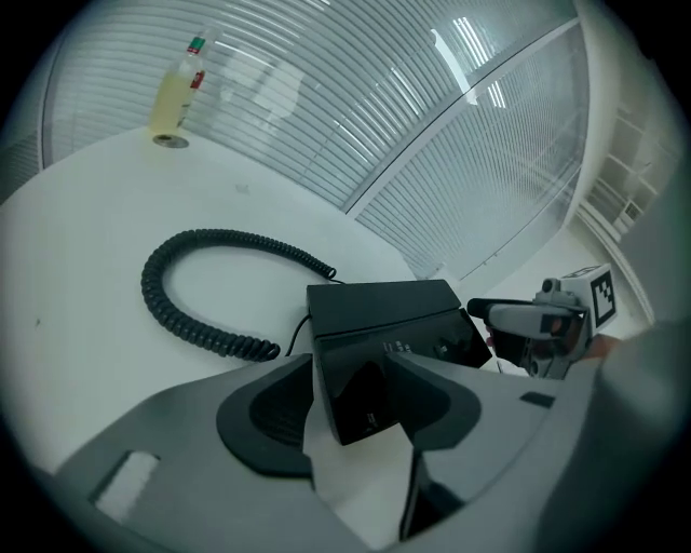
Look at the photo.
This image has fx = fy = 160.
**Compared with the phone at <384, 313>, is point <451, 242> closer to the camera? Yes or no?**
no

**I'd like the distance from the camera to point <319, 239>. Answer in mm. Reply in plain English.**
The range from the camera to point <319, 239> is 264 mm.

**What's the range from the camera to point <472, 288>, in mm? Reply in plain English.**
The distance between the lens and point <472, 288> is 1151 mm.

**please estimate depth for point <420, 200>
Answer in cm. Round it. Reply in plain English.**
The distance between the lens and point <420, 200> is 51 cm.

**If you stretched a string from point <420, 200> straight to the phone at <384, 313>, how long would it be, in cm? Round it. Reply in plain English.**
Straight-line distance, point <420, 200> to the phone at <384, 313>: 54 cm.

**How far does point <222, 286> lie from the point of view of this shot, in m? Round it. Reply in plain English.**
Seen from the camera, point <222, 286> lies at a depth of 0.11 m.

